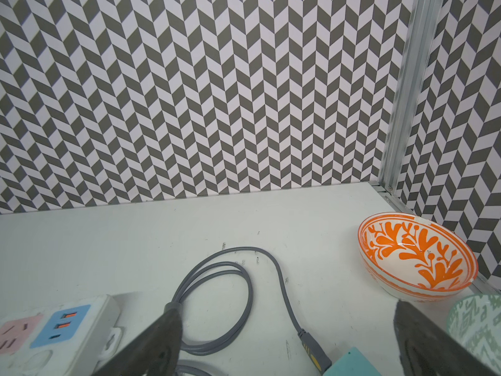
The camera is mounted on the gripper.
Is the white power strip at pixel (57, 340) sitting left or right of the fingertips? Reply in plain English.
The white power strip at pixel (57, 340) lies to the gripper's left.
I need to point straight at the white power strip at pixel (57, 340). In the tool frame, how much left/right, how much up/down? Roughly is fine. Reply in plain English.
Aligning the claw with the white power strip at pixel (57, 340) in gripper coordinates takes 22 centimeters to the left and 13 centimeters down.
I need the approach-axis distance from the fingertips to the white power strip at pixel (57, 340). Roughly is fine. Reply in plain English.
In the pointing direction, the distance still to close between the jaws and the white power strip at pixel (57, 340) is 7 centimeters.
